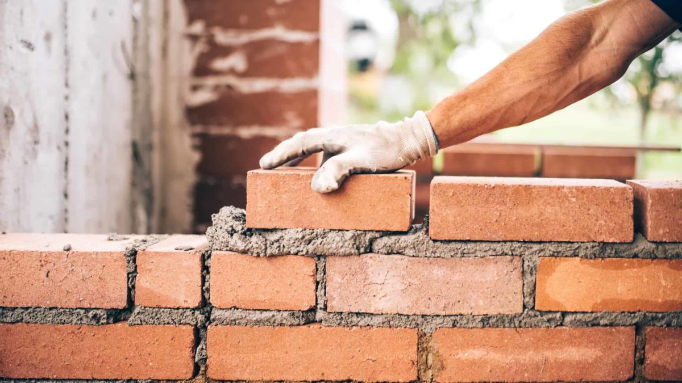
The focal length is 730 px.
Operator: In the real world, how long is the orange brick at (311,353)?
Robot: around 236 millimetres
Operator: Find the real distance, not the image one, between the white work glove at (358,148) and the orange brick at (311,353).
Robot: My estimate is 240 millimetres.
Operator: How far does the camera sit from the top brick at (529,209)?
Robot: Roughly 800 millimetres.
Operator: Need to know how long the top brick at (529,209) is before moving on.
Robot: Approximately 222 millimetres.
